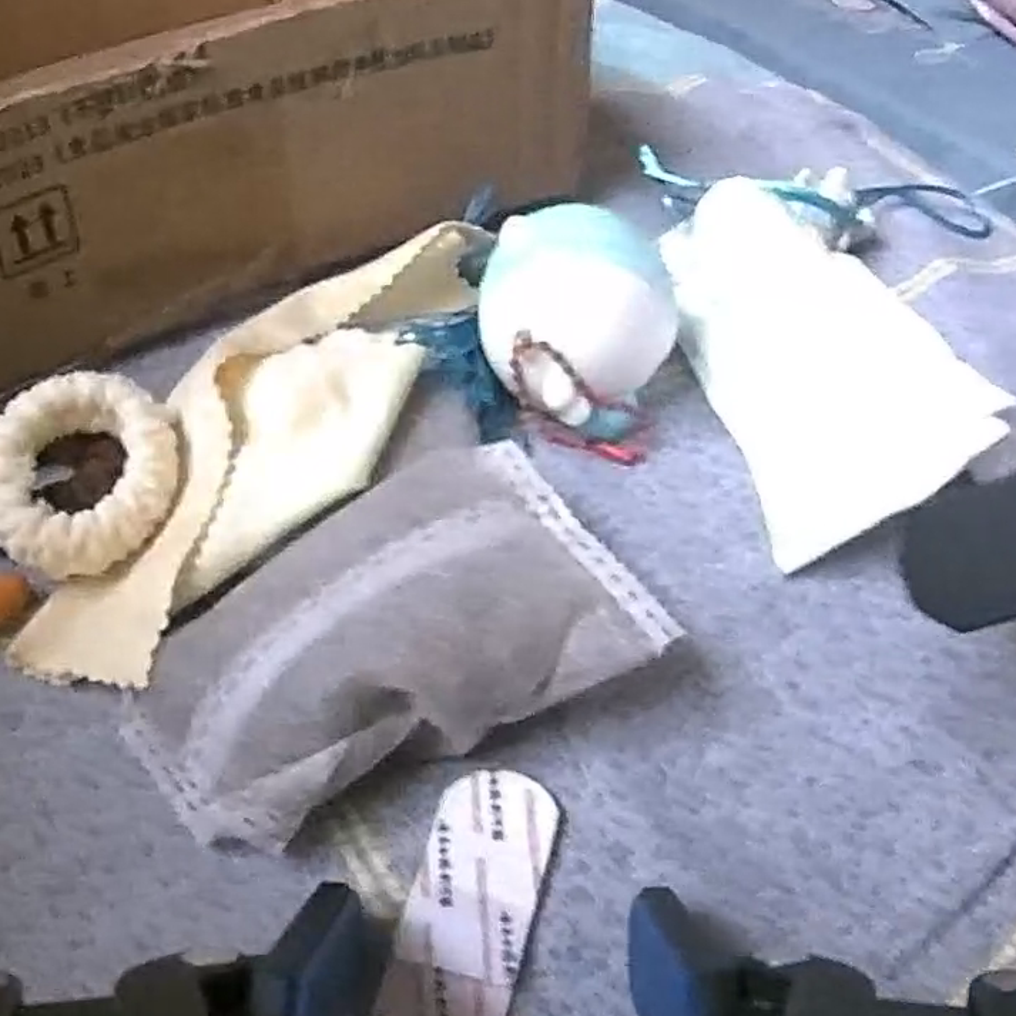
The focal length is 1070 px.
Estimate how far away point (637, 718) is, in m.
0.194
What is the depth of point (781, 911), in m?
0.170
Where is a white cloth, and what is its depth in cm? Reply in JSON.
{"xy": [854, 411], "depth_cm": 21.1}
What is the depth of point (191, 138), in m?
0.226
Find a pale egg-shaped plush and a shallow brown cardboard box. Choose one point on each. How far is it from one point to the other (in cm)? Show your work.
Pale egg-shaped plush: pixel (577, 282), depth ≈ 21.7 cm
Shallow brown cardboard box: pixel (14, 167), depth ≈ 20.4 cm
Offset across the image ≈ 13.0 cm
Depth offset = 21.7 - 20.4 = 1.3 cm
Distance = sqrt(offset across the image^2 + depth offset^2) = sqrt(13.0^2 + 1.3^2) = 13.1 cm
